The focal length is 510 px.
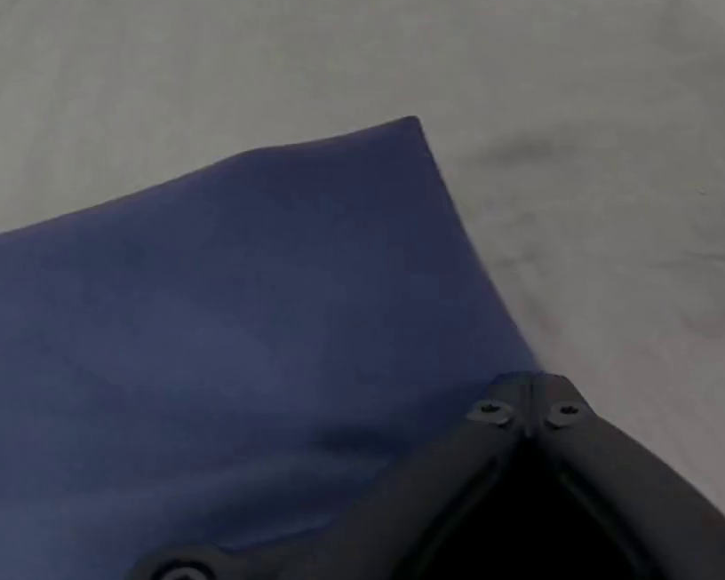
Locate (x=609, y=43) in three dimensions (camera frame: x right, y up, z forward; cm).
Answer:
(11.7, 11.9, 20.2)

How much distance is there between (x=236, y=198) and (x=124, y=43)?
0.622 feet

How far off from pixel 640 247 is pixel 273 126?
0.151 metres

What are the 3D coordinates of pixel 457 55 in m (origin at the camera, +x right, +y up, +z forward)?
(0.040, 0.108, 0.213)

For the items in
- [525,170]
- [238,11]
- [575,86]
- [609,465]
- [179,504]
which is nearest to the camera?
[609,465]

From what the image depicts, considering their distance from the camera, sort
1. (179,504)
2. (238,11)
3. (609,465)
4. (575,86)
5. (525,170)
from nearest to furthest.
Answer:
(609,465) → (179,504) → (525,170) → (575,86) → (238,11)

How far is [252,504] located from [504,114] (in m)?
0.164

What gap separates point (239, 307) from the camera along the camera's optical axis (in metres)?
0.148

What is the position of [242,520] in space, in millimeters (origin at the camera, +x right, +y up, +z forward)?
(-34, -59, 124)

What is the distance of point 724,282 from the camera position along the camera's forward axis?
0.129 m

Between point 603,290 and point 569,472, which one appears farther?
point 603,290

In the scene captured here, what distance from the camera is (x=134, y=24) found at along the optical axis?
28.5 centimetres

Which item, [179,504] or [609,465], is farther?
[179,504]

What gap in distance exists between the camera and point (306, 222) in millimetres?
157

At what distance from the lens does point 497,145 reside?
0.582ft

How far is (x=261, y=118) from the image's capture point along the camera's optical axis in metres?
0.209

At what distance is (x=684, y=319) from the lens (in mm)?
127

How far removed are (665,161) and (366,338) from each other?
126 millimetres

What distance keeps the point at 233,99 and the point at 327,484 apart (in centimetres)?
17.0

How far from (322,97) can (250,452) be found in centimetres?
14.8

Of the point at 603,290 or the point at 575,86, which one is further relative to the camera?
the point at 575,86

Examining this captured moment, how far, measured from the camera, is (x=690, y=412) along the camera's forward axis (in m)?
0.114

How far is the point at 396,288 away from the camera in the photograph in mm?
143
